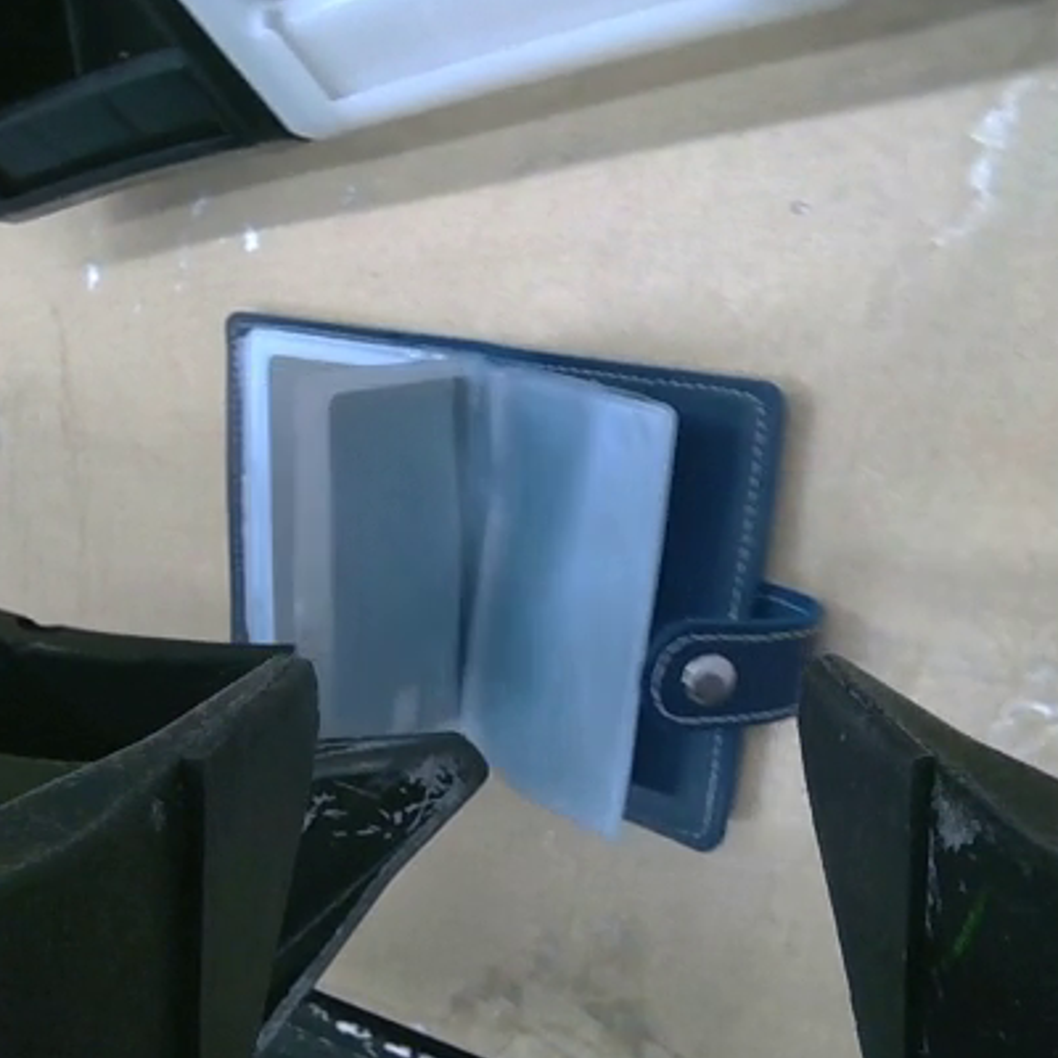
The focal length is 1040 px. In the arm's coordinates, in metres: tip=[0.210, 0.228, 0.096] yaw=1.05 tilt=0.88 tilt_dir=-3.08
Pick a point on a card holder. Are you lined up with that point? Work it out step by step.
Card holder: pixel (710, 649)
Where the gripper would land if lowered vertically: (774, 583)
Offset right in the image ≈ -0.004 m
Offset up in the image ≈ -0.009 m
Image right, in the arm's axes = (cos(yaw), sin(yaw)) = (cos(1.05), sin(1.05)) = (0.498, 0.867)
Image up, in the arm's axes = (-sin(yaw), cos(yaw)) = (-0.867, 0.498)
Move = offset right * image right + offset up * image up = -0.004 * (0.498, 0.867) + (-0.009) * (-0.867, 0.498) = (0.006, -0.008) m
New position = tip + move = (0.210, 0.228) + (0.006, -0.008) = (0.216, 0.220) m
Distance to move = sqrt(0.006^2 + (-0.008)^2) = 0.010 m
Lined up (within 0.02 m)? 0.010 < 0.02, so yes
